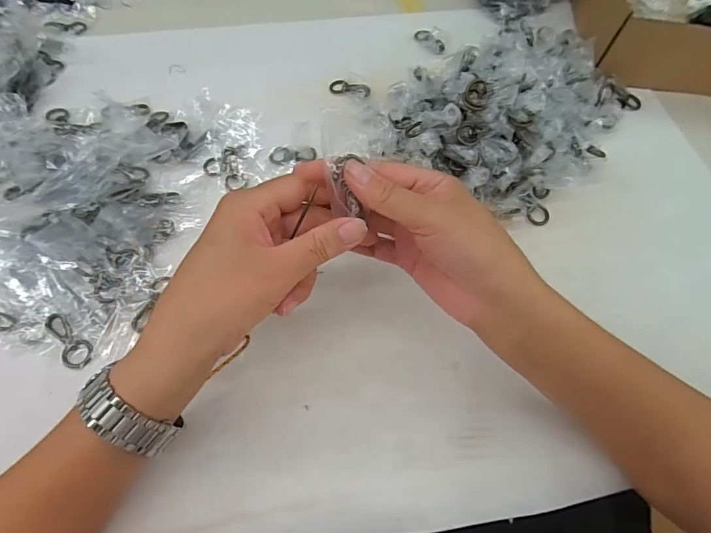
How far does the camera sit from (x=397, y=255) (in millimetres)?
335

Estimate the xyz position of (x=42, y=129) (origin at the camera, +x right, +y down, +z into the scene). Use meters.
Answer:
(-0.330, -0.144, 0.439)

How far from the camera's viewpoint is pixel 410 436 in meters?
0.31

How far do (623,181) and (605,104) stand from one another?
0.09 m

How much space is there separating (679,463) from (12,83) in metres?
0.68

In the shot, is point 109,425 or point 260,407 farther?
point 260,407

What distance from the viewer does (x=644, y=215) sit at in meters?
0.40

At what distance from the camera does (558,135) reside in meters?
0.38

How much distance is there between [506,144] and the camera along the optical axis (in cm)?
37.4

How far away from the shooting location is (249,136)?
1.444 feet

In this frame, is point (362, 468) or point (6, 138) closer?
point (362, 468)

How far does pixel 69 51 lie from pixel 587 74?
1.989 ft

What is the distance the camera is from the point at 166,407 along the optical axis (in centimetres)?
24.6

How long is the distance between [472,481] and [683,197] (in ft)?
1.09

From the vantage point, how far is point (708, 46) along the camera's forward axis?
1.747 ft

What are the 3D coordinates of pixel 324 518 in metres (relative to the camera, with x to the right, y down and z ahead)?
(-0.021, 0.173, 0.287)

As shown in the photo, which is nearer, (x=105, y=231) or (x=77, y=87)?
(x=105, y=231)

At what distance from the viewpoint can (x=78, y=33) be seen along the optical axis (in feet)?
1.71

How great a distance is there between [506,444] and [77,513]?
0.28 metres

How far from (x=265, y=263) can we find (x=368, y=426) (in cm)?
14.9

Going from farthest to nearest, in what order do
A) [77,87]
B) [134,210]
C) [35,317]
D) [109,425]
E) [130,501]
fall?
[77,87]
[134,210]
[35,317]
[130,501]
[109,425]

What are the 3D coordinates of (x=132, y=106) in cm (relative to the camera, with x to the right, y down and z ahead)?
(-24.5, -17.6, 46.0)

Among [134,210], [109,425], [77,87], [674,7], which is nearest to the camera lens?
[109,425]
